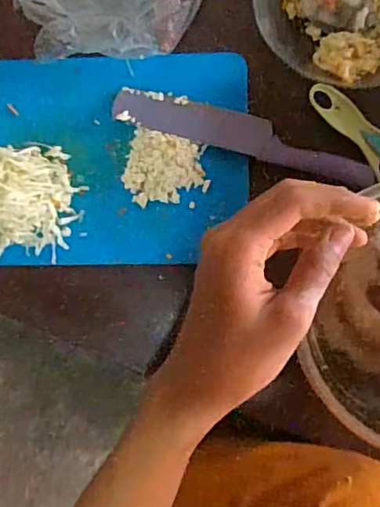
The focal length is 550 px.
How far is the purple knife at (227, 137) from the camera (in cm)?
48.2
